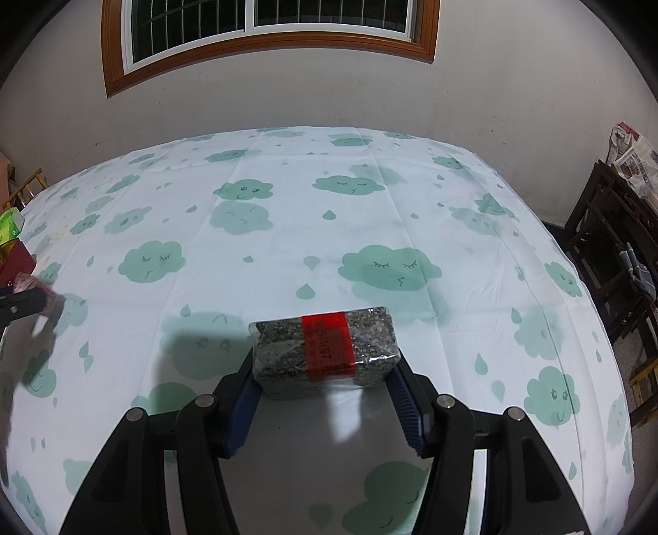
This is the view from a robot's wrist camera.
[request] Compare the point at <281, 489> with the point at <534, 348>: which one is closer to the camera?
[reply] The point at <281, 489>
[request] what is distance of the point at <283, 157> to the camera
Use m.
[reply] About 0.298 m
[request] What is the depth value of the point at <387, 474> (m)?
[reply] About 0.090 m
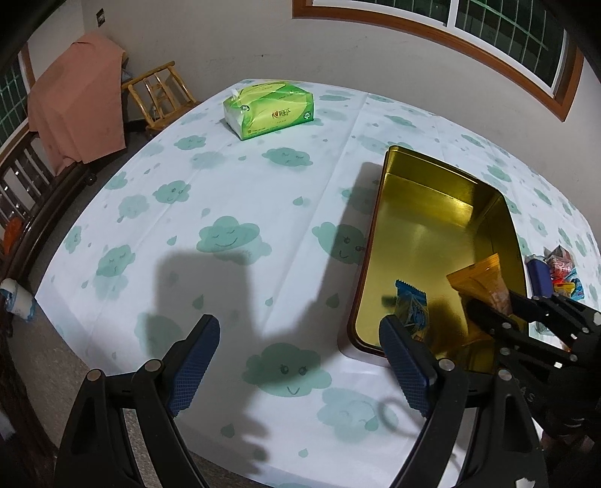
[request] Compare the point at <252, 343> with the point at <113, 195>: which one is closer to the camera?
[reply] The point at <252, 343>
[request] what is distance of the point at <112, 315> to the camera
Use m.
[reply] About 0.182 m
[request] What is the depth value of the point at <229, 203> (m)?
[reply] About 0.258 m
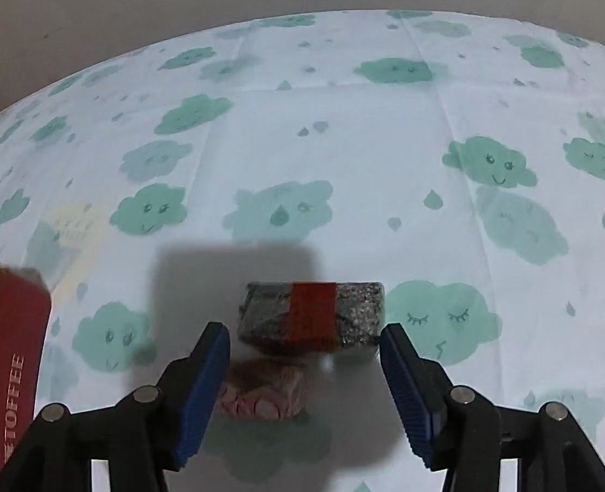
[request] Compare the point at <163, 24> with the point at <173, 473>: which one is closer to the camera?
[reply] The point at <173, 473>
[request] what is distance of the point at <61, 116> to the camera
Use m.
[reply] About 0.326 m
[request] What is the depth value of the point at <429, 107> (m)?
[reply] About 0.226 m
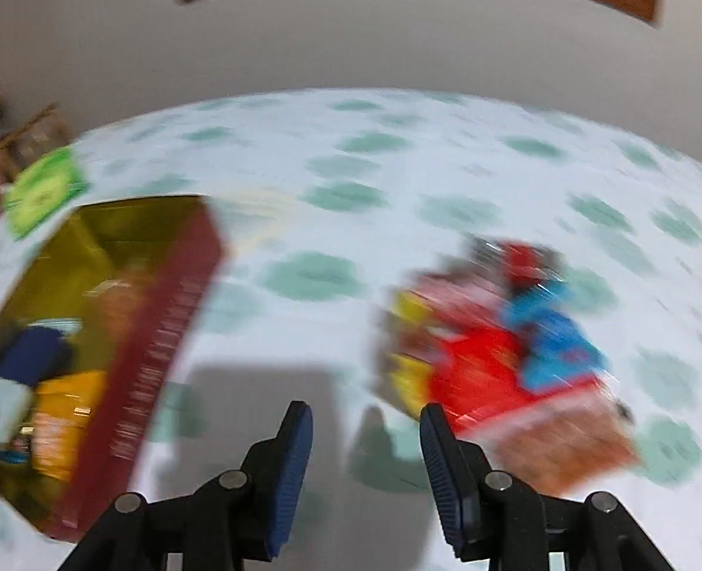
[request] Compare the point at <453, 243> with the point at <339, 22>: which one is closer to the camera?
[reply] The point at <453, 243>
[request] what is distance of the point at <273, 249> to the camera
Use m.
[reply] About 0.266 m
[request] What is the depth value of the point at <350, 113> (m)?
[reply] About 0.423 m
